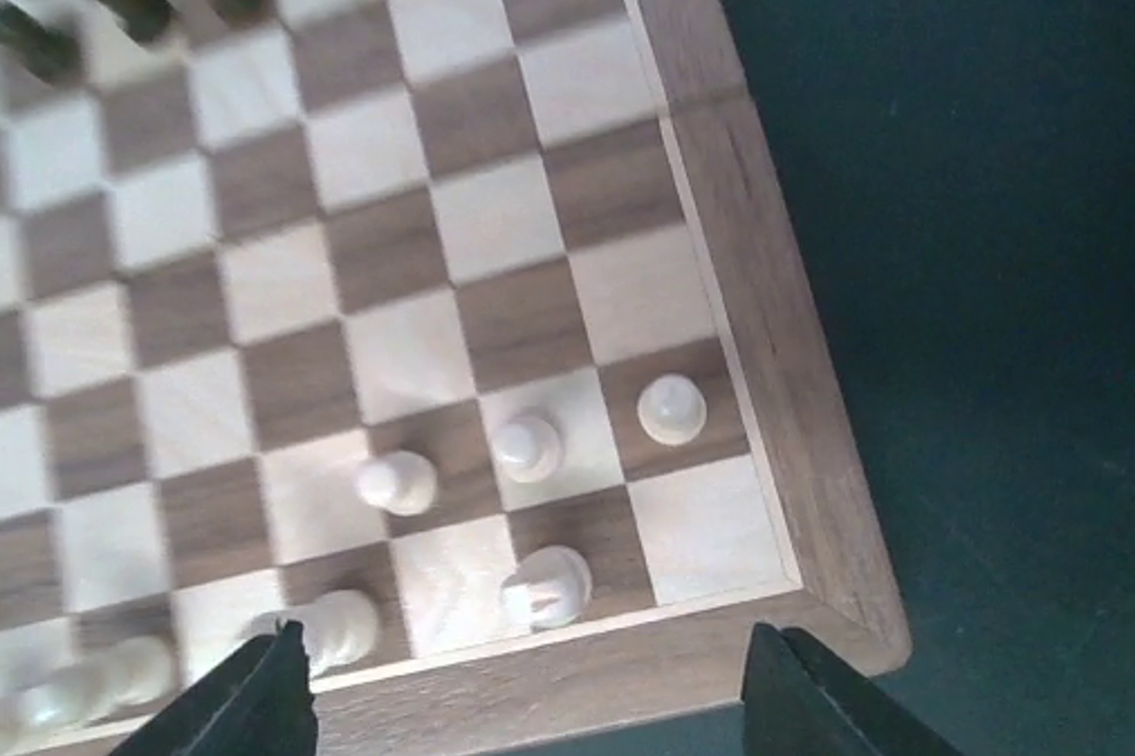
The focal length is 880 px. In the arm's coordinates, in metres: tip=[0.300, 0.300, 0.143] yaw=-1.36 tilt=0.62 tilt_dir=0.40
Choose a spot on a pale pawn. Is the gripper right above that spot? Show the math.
Pale pawn: pixel (548, 588)
Where the gripper would land: (591, 589)
Error right in the image ≈ -0.009 m
Error up in the image ≈ 0.001 m
Image right, in the arm's axes = (cos(yaw), sin(yaw)) = (cos(-1.36), sin(-1.36)) = (0.209, -0.978)
Image up, in the arm's axes = (-sin(yaw), cos(yaw)) = (0.978, 0.209)
Move = error right × image right + error up × image up = -0.009 × (0.209, -0.978) + 0.001 × (0.978, 0.209) = (-0.001, 0.009) m
Goal = tip + move = (0.300, 0.300) + (-0.001, 0.009) = (0.299, 0.309) m
Length of the move = √((-0.001)² + 0.009²) = 0.009 m
Lined up (within 0.02 m)? 0.009 < 0.02, so yes
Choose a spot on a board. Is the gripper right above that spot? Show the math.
Board: pixel (124, 312)
Where the gripper would land: (591, 589)
Error right in the image ≈ -0.128 m
Error up in the image ≈ 0.072 m
Image right, in the arm's axes = (cos(yaw), sin(yaw)) = (cos(-1.36), sin(-1.36)) = (0.209, -0.978)
Image up, in the arm's axes = (-sin(yaw), cos(yaw)) = (0.978, 0.209)
Move = error right × image right + error up × image up = -0.128 × (0.209, -0.978) + 0.072 × (0.978, 0.209) = (0.044, 0.140) m
Goal = tip + move = (0.300, 0.300) + (0.044, 0.140) = (0.344, 0.440) m
Length of the move = √(0.044² + 0.140²) = 0.147 m
Lined up (within 0.02 m)? 0.147 ≥ 0.02, so no
